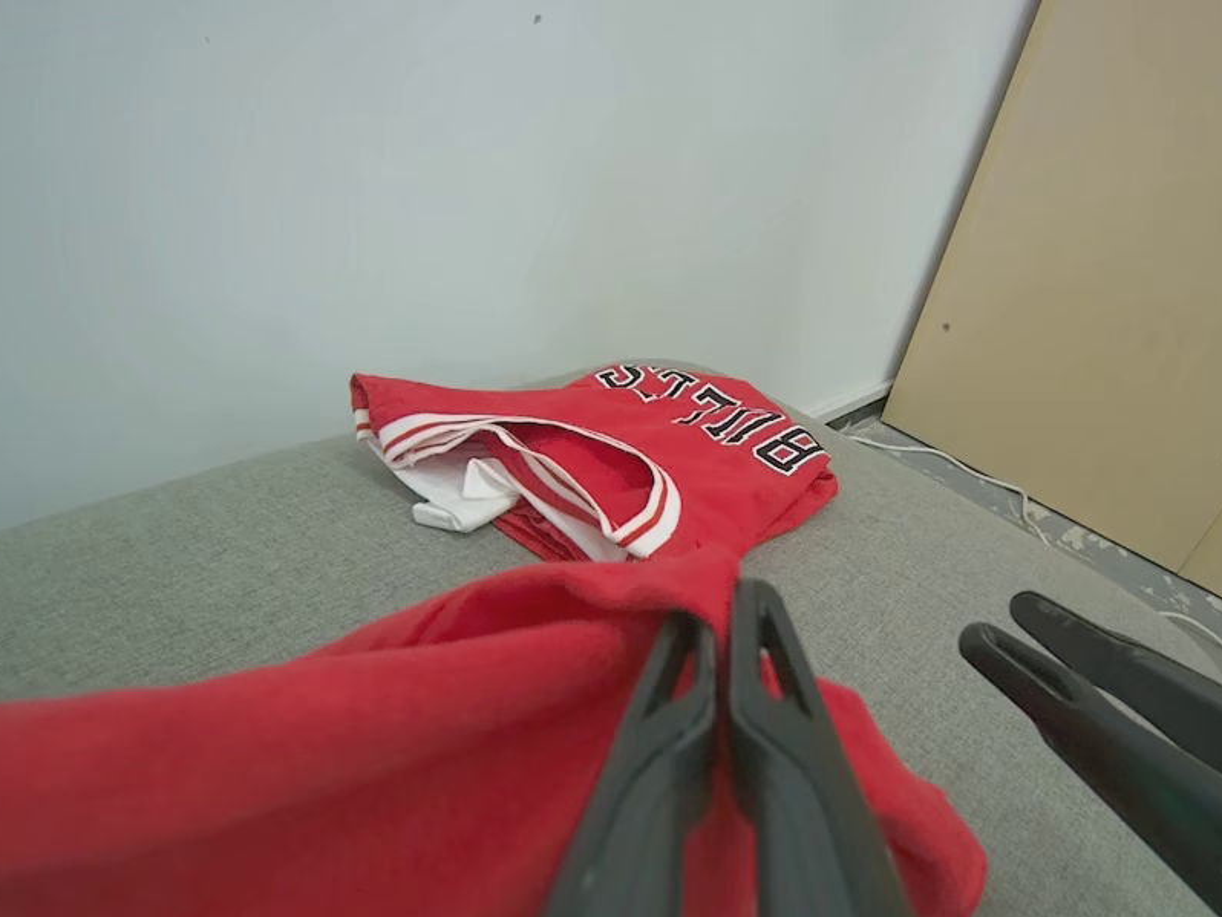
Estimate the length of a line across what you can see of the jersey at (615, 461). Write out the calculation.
Physical size ≈ 21.9 cm
Opposite edges: (394, 472), (826, 452)
Size in pixels = sqrt((826 - 394)^2 + (472 - 452)^2) = 432 px
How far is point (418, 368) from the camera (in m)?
0.558
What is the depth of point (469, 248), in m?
0.542
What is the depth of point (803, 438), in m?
0.415
